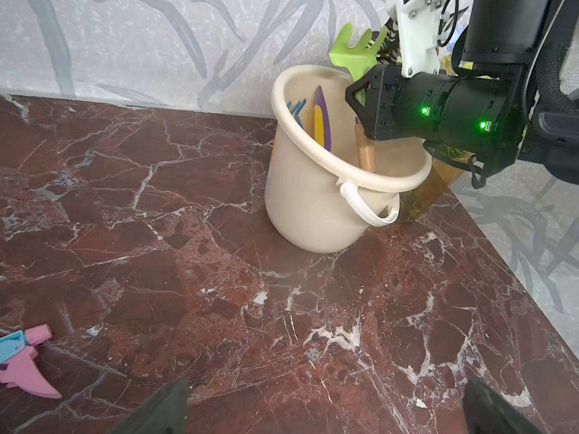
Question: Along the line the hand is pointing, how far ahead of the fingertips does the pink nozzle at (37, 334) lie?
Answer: 12.8 cm

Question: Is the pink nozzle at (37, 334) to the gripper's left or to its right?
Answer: left

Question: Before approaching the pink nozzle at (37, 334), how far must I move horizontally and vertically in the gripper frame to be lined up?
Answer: 25.8 cm left, 10.2 cm down

